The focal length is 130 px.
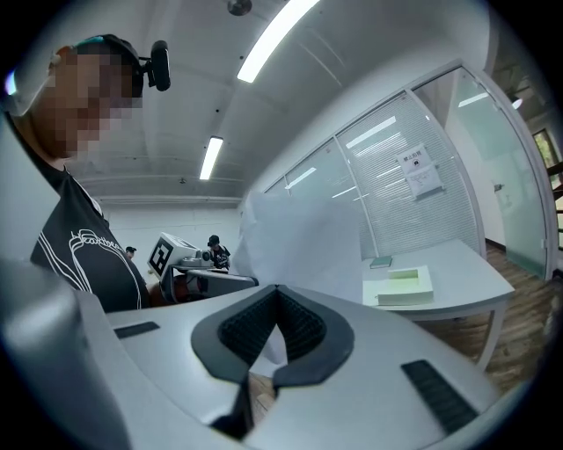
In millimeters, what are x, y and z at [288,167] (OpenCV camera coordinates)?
(152, -1012, 2363)

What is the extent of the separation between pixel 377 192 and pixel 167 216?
15.682 feet

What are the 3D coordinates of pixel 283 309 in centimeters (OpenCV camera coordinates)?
(0.2, 7.0, 9.4)

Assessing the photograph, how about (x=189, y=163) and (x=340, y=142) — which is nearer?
(x=340, y=142)

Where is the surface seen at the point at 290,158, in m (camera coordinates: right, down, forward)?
(0.184, -1.172, 2.324)

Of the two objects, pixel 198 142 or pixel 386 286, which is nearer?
pixel 386 286

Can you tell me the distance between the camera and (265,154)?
117.18 inches

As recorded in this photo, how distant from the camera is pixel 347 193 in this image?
5.115 ft

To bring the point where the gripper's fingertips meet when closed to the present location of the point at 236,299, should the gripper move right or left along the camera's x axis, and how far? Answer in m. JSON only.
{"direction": "left", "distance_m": 0.024}

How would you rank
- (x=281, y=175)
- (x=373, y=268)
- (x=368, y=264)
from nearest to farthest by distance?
(x=373, y=268) < (x=368, y=264) < (x=281, y=175)

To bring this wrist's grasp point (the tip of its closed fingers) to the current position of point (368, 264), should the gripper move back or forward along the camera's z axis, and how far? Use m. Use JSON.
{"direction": "forward", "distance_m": 1.066}

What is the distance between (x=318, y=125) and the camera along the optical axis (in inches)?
71.09

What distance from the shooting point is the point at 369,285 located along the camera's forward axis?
0.723 metres

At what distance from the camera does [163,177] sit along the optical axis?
2.953 metres

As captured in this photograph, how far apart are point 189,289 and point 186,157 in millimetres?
3957

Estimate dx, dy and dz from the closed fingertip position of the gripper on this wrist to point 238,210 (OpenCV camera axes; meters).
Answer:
(-1.394, -0.434, 4.218)

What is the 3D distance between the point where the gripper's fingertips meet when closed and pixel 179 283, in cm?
16.9

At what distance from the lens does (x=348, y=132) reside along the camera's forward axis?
1439 millimetres

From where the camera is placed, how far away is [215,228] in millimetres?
3830

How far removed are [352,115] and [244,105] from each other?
6.662 feet

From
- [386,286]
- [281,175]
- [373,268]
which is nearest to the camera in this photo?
[386,286]

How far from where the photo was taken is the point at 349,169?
149.1cm

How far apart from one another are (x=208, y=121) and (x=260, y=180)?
1.774 meters

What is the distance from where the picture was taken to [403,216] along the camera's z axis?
1.067 m

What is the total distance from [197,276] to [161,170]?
4462mm

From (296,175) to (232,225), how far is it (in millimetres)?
2758

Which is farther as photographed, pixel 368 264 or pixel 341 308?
pixel 368 264
